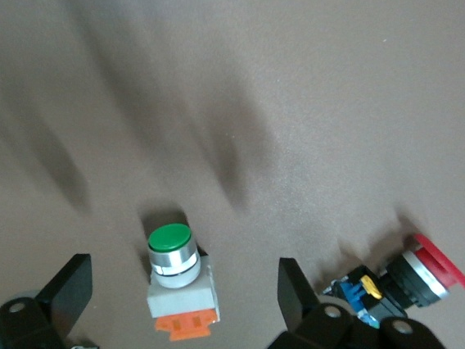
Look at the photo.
Operator: How much space is there between your fingertips and the green cap at (169, 237)?
Robot: 0.022 m
